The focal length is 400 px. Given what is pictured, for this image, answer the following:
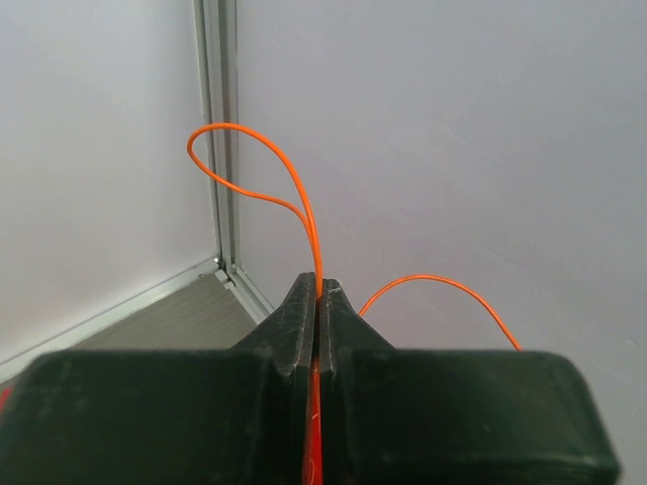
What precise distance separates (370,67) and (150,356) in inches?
11.91

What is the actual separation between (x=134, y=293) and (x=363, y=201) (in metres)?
0.432

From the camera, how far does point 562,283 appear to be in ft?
0.828

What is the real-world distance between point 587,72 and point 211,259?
0.604 m

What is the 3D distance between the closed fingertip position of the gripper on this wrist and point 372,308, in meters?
0.296

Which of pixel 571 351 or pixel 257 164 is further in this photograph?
pixel 257 164

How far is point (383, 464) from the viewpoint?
29mm

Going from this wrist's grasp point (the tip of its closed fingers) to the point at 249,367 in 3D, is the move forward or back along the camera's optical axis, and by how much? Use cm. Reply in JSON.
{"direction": "back", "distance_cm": 11.3}

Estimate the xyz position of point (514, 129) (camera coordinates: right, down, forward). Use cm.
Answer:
(11.3, -6.7, 23.5)

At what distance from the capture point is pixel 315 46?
12.99 inches

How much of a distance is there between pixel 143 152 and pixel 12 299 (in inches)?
9.54

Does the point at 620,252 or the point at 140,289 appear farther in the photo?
the point at 140,289

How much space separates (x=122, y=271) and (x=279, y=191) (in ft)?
0.897

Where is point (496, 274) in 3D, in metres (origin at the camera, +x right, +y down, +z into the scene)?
(0.126, 0.024, 0.288)

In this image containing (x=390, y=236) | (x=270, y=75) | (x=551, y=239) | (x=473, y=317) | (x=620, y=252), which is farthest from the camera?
(x=270, y=75)

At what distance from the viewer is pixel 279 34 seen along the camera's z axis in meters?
0.359

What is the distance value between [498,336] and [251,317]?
16.04 inches

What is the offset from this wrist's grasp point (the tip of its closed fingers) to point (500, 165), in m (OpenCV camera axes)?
(0.115, -0.067, 0.102)

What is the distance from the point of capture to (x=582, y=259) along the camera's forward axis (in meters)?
0.236

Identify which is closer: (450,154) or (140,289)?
(450,154)

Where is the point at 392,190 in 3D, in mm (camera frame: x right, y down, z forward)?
(57, -43, 335)

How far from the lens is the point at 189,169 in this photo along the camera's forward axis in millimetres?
527

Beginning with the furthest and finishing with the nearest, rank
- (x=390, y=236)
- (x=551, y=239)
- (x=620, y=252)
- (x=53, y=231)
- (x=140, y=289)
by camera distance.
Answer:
(x=140, y=289)
(x=53, y=231)
(x=390, y=236)
(x=551, y=239)
(x=620, y=252)

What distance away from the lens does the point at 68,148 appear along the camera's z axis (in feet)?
1.317

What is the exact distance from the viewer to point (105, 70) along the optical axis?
375 millimetres

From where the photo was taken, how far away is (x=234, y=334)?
0.603 meters

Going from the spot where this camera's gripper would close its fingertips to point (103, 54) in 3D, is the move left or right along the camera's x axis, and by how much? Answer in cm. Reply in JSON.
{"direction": "left", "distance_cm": 20.3}
